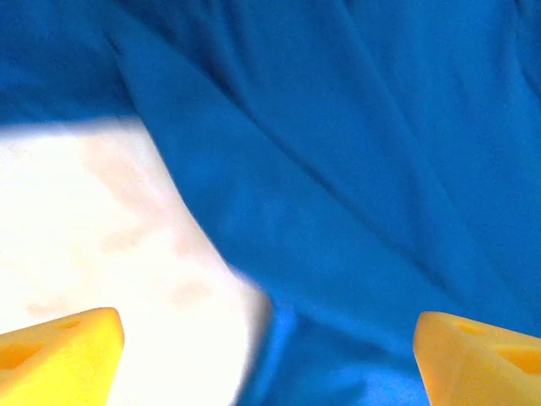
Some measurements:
So how far is the spot at pixel <315, 54> from the spot at pixel <242, 129> in inches? Just the number.
3.0
Find the depth of the spot at pixel <486, 146>. Measure in inches. Just the number.
10.7
If I'm looking through this camera, how far away is the spot at pixel <78, 255> in inches? Just the number.
8.4
In terms of distance to the camera, which is greater: the spot at pixel <523, 150> or the spot at pixel <315, 54>?
spot at pixel <523, 150>
What's the camera depth reading for the spot at pixel <242, 129> in inches? Just the number.
8.9
From this vantage point, how far off is the spot at pixel <95, 104> in inches? Just the number.
8.3
Where along the depth axis is the spot at pixel <268, 196>, counting from the camera in inches? Just the number.
9.4
